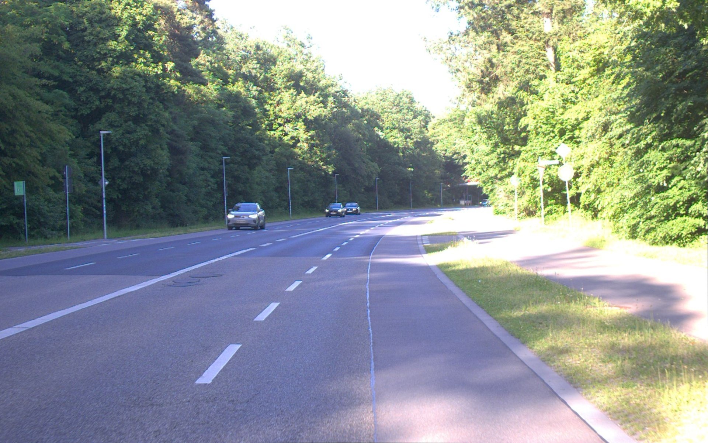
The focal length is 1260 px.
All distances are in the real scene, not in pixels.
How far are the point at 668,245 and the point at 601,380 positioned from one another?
2650 cm

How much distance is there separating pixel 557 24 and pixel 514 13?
8.72 ft

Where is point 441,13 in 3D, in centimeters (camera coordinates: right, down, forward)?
(504, -1129, 7072)

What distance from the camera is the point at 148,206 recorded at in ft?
245

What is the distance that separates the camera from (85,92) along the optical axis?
69.8m

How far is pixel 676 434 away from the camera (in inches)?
339

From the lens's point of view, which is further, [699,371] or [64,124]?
[64,124]

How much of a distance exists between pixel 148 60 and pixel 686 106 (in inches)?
1641

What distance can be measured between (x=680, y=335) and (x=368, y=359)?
12.1 ft

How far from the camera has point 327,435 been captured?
8.60 metres

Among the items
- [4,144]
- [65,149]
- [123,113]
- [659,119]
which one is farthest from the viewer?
[123,113]

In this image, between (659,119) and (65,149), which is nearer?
(659,119)

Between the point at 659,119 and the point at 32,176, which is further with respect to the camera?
the point at 32,176

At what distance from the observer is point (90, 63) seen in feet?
227

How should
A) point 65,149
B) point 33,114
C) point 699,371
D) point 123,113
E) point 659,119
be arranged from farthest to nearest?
point 123,113
point 65,149
point 33,114
point 659,119
point 699,371

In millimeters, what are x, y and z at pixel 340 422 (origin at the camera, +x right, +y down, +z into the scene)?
(-78, 1479, 9147)

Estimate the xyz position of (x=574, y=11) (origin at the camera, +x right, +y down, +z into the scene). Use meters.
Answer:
(12.75, -11.69, 72.39)

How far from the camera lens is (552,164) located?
59.0 m

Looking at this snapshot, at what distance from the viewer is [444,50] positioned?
7329cm

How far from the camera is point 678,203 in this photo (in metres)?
34.5

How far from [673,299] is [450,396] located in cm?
1008

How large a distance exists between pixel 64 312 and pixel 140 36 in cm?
5416

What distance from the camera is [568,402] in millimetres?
10148
